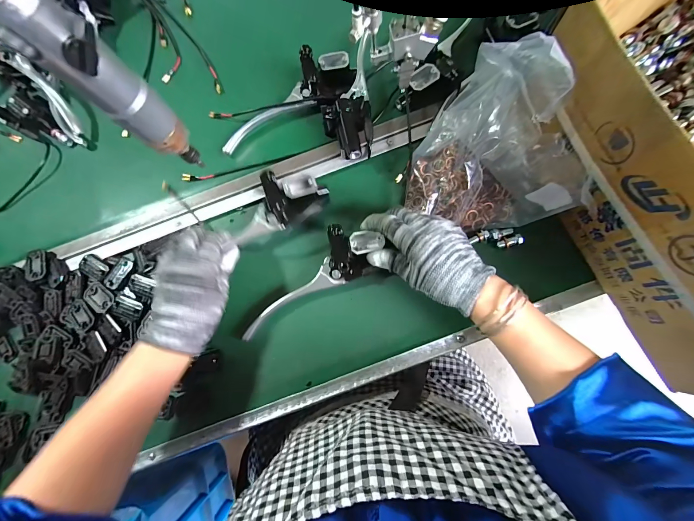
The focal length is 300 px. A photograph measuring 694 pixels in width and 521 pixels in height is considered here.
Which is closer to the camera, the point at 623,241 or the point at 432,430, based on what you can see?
the point at 432,430

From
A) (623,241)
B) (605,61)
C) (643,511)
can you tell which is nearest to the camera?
(643,511)

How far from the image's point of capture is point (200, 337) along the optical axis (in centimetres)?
31.0

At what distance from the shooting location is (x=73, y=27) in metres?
0.176

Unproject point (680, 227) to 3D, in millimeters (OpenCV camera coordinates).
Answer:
(265, -26, 235)

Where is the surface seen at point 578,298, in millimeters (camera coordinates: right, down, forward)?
(272, 45, 349)

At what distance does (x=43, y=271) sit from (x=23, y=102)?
243mm

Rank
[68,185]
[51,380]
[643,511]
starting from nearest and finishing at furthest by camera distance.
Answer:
1. [643,511]
2. [51,380]
3. [68,185]

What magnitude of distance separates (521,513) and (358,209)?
317 mm

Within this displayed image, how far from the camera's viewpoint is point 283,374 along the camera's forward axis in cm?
35.9

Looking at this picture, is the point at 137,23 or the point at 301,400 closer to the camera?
the point at 301,400

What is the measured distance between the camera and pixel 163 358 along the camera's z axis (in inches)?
11.67

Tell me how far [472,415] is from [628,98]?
355 millimetres

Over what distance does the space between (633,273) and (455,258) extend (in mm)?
177

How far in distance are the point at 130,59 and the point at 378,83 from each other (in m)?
0.386

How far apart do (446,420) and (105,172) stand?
1.969ft

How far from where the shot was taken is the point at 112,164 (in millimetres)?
459

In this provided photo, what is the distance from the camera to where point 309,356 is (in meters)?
0.361

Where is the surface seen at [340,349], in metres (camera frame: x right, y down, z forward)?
(-0.008, 0.108, 0.359)

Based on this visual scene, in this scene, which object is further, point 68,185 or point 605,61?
point 68,185

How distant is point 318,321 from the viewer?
0.368 metres

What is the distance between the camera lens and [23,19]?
0.526ft

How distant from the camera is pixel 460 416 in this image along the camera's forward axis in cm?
35.7
